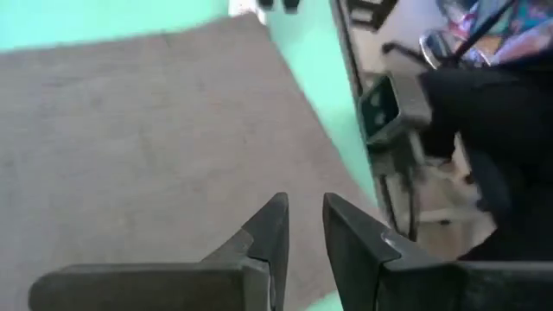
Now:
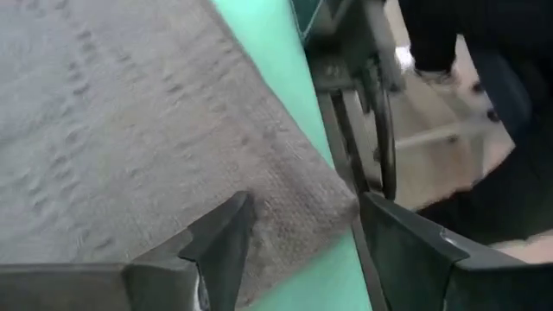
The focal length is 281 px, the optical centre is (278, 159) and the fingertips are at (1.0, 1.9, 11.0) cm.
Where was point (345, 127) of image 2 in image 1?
[386, 197]
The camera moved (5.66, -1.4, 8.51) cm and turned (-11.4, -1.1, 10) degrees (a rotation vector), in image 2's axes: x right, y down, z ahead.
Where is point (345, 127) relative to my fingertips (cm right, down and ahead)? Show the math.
Same point in image 1: (386, 197)
Lens distortion: small
With the camera's turn undone = (386, 197) rotated by (11.4, 1.1, -10) degrees = (392, 121)
Parallax in x = 392 − 345 = 47 px
Pixels from centre = 392 − 278 = 114 px
Depth = (focal length × move right − pixels from centre × move ahead) / parallax = (281 × 5.66 − 114 × 8.51) / 47 = (1590.46 − 970.14) / 47 = 620.32 / 47 = 13.2 cm
Right of the camera = (x − centre x) × depth / focal length = (345 − 278) × 13.2 / 281 = 3.1 cm
Down from the camera = (y − centre y) × depth / focal length = (127 − 159) × 13.2 / 281 = -1.5 cm
From the fingertips = (right, down, depth) − fingertips = (3.1, -1.5, 13.2) − (1.0, 1.9, 11.0) = (2.1, -3.4, 2.2) cm
Would closing now pinch that exact spot? no
